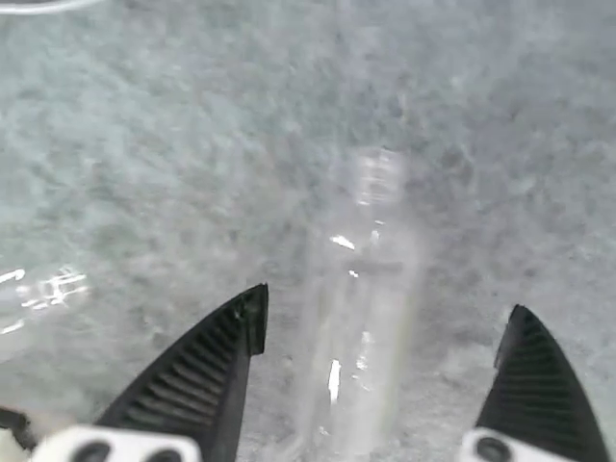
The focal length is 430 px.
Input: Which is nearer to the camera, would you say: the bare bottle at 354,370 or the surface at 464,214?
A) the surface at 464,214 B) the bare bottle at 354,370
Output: A
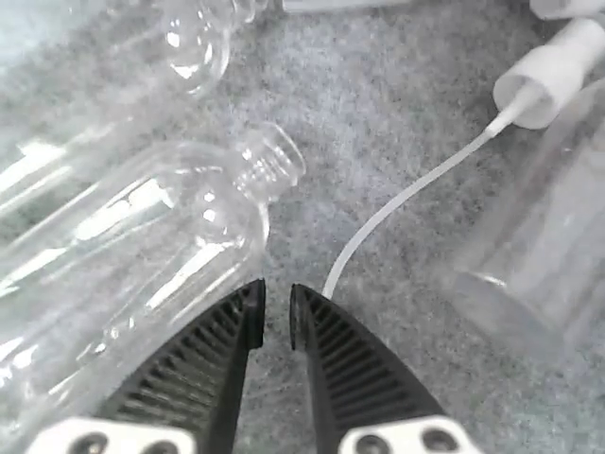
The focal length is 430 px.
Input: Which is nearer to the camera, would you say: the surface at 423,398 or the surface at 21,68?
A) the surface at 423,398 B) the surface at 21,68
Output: A
